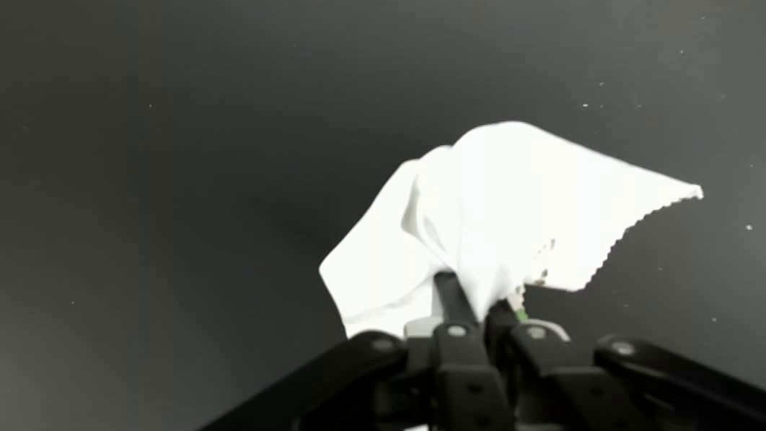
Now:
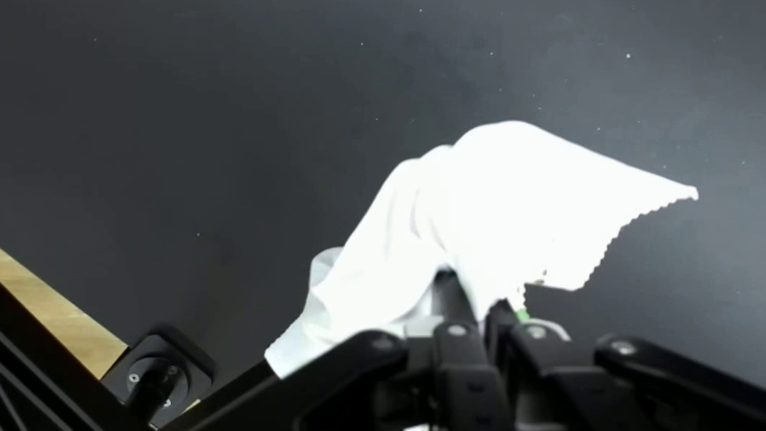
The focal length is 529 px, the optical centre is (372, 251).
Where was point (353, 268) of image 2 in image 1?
moved
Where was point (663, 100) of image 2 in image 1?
out of view
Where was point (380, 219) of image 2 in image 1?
moved
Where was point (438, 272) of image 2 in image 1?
moved
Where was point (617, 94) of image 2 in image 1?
[737, 275]
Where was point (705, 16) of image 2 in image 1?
out of view
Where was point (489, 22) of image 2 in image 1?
hidden
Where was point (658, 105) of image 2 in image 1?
out of view
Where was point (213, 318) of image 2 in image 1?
out of view
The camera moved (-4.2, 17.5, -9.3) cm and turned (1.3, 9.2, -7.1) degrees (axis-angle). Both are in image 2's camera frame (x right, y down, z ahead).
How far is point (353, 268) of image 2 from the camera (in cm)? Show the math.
Match in image 1: it moved, so can't triangulate
Depth by eye ≈ 16.8 cm
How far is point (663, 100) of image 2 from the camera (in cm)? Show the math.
Match in image 1: out of view, so can't triangulate
Depth by eye ≈ 44.3 cm
